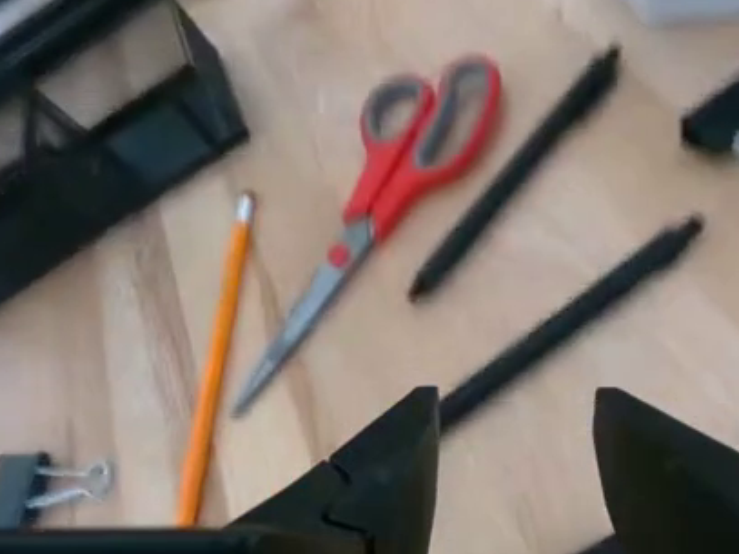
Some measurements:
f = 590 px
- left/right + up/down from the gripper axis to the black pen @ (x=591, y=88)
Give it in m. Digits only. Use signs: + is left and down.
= -0.047, -0.056
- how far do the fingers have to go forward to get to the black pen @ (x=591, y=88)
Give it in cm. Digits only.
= 17.6
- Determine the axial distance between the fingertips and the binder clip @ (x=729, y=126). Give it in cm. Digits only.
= 12.9
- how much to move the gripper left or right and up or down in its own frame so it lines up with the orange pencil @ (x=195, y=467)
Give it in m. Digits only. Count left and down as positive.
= 0.118, 0.088
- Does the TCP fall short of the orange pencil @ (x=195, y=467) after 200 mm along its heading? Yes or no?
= no
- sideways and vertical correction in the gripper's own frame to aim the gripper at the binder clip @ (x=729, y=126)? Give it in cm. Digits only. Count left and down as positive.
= -8.9, -4.3
